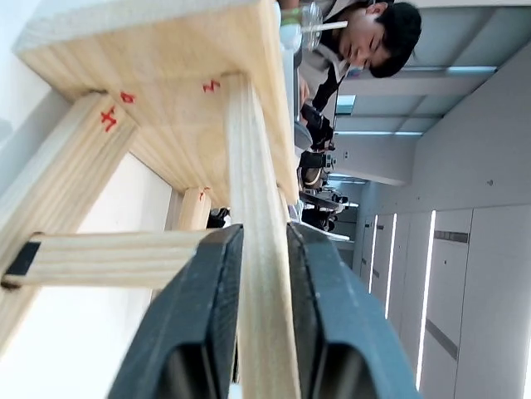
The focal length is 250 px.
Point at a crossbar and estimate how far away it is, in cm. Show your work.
Location: (107, 258)
Endpoints: (106, 234), (107, 286)
Size in pixels = √((107 − 106)² + (286 − 234)²) = 52 px
Real size ≈ 3.0 cm
Depth = focal length × real size / size in pixels = 250 × 3.0 / 52 = 14.4 cm
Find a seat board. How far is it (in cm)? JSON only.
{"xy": [158, 50], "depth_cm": 14.8}
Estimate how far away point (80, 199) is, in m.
0.177
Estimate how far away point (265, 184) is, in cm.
13.4
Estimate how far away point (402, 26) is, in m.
0.885
